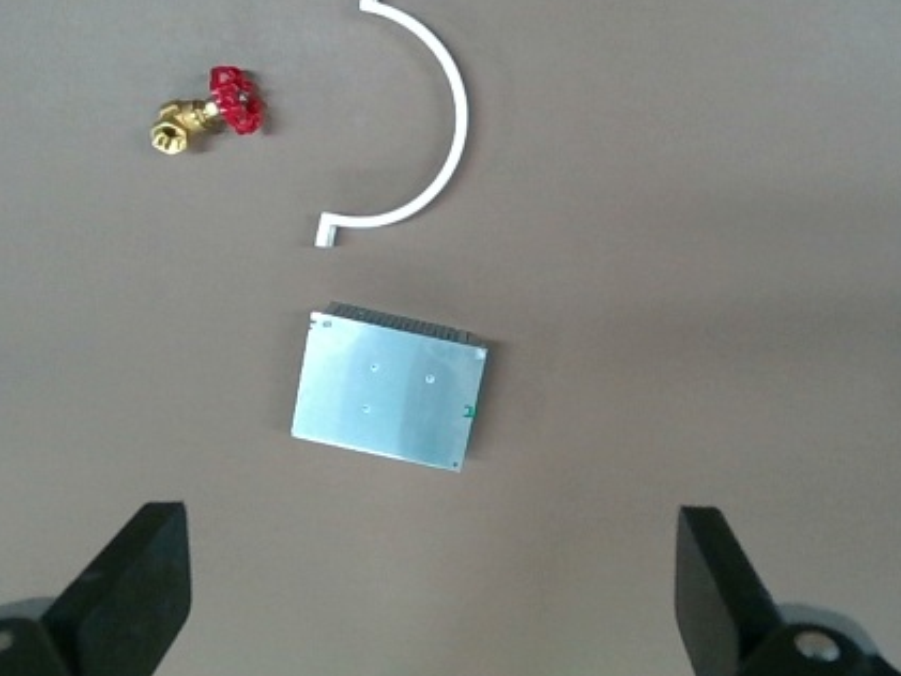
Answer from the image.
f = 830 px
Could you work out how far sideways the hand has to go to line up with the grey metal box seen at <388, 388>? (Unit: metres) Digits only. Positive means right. -0.06
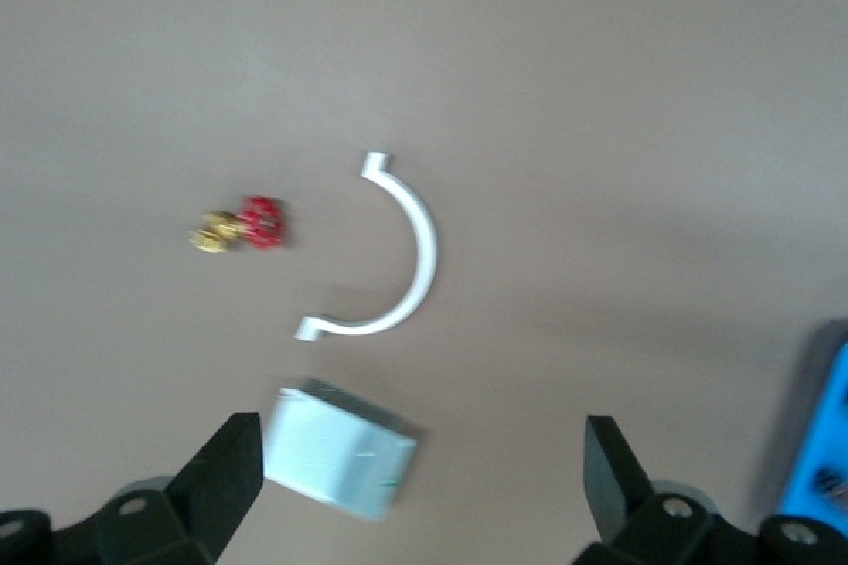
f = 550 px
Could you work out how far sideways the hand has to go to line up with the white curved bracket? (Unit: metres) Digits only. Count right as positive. -0.13
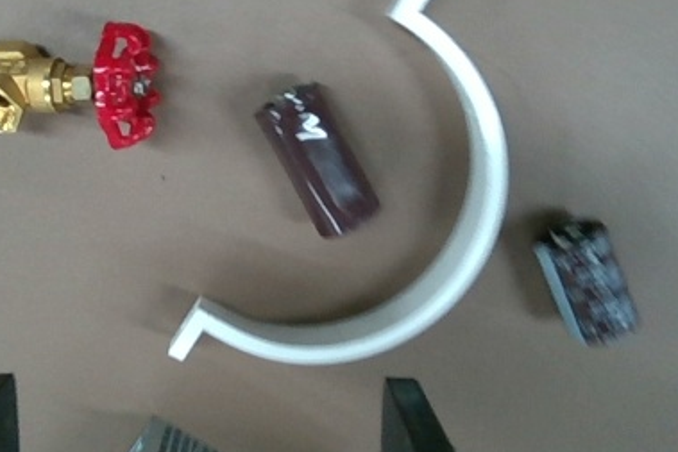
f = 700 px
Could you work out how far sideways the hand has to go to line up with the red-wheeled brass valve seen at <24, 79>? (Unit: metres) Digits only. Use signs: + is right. -0.08
